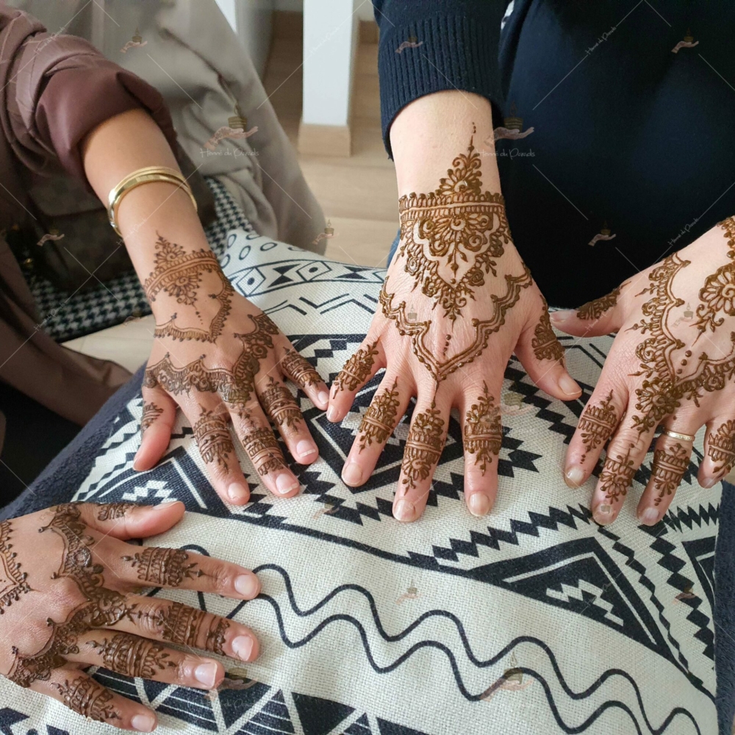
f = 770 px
the gold bangle bracelet located at 140,181 width (real) (cm) = 5
further back: the sweater cuff located at 435,62 or the gold bangle bracelet located at 140,181 = gold bangle bracelet
longest extent of the sweater cuff located at 435,62 (cm) = 7
